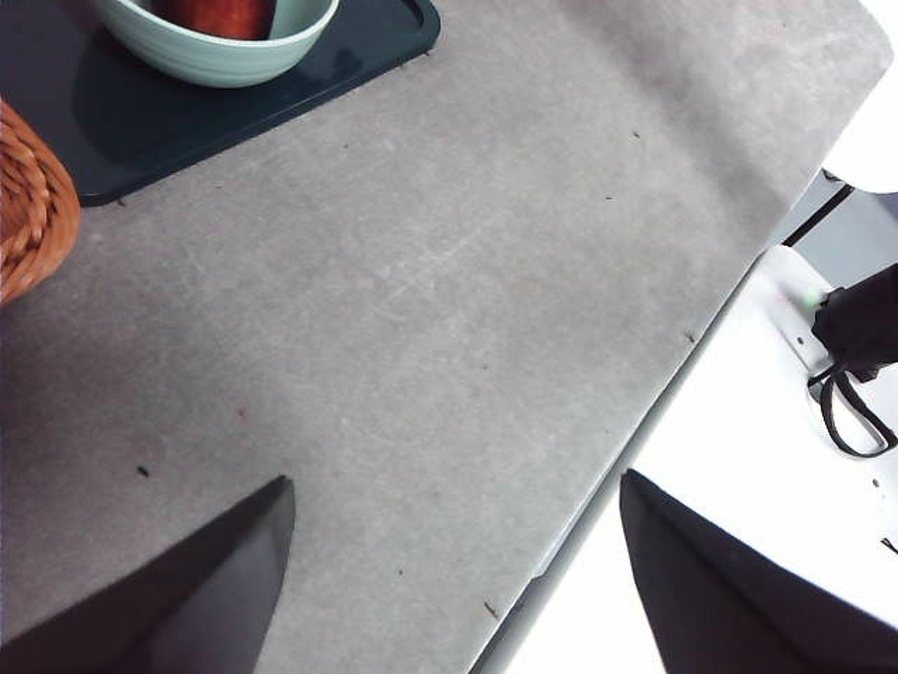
Relative to my fingers, the apple is on my left.
The end effector points straight at the bowl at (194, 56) after shifting 116 mm to the left and 88 mm up.
The off-center distance of the wicker basket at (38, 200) from the gripper centerline is 140 mm to the left.
Projected onto the approach axis, the distance from the fingertips to the wicker basket comes to 109 mm.
Looking down the gripper's axis, the fingertips are behind the bowl by 199 mm.
The distance from the camera to the apple is 302 mm.
